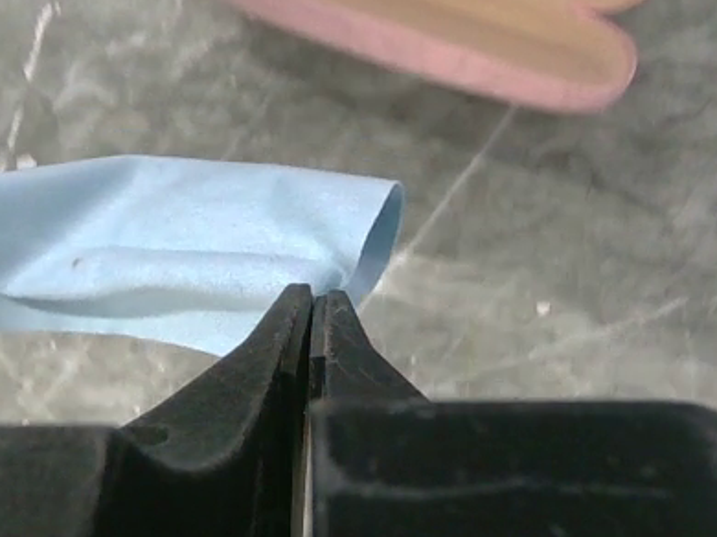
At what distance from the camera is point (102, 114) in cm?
27.3

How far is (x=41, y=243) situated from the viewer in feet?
0.568

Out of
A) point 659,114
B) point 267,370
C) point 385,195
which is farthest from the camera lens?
point 659,114

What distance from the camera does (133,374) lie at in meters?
0.271

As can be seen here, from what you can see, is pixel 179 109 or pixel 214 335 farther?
pixel 179 109

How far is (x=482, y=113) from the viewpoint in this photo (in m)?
0.253

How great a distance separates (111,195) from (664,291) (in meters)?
0.179

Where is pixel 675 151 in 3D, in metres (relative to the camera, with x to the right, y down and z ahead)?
(0.107, -0.040, 0.244)

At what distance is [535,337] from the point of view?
0.822 ft

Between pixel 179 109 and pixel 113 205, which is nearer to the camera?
pixel 113 205

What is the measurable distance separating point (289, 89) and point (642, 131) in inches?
4.92

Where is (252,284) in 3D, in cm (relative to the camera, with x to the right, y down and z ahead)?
(-2.4, 0.3, 16.2)

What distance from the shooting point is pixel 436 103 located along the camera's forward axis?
255 mm

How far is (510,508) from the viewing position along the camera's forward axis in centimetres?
3.9

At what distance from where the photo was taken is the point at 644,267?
0.245 m

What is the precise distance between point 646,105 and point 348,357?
0.600ft

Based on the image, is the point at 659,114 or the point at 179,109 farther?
the point at 179,109

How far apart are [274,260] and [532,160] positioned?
123 millimetres

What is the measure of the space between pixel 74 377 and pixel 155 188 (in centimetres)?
12.8

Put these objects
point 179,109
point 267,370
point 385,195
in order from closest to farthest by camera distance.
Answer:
point 267,370 < point 385,195 < point 179,109

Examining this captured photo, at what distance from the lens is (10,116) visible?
278 millimetres

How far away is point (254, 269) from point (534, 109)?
13.4 cm

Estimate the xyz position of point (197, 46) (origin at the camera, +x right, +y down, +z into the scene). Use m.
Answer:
(-0.061, -0.084, 0.267)
